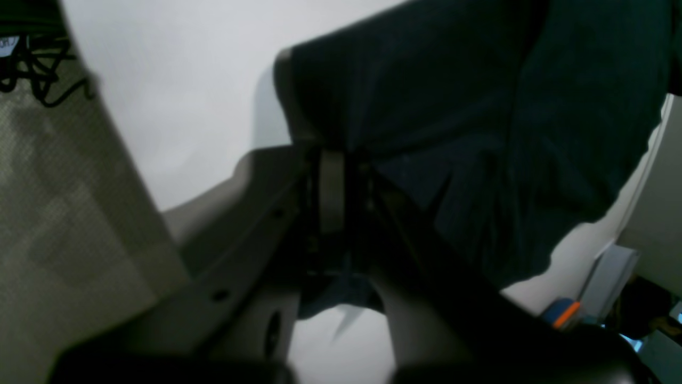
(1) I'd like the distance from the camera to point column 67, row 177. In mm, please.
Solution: Roughly 663 mm
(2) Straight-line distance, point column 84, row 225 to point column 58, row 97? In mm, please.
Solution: Roughly 311 mm
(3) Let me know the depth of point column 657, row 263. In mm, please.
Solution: Roughly 588 mm
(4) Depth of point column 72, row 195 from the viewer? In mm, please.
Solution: Roughly 680 mm
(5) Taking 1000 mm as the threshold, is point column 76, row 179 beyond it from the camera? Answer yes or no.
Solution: No
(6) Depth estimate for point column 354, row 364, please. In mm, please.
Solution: Roughly 189 mm
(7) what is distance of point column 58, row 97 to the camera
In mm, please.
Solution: Roughly 590 mm
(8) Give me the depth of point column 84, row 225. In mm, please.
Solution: Roughly 718 mm
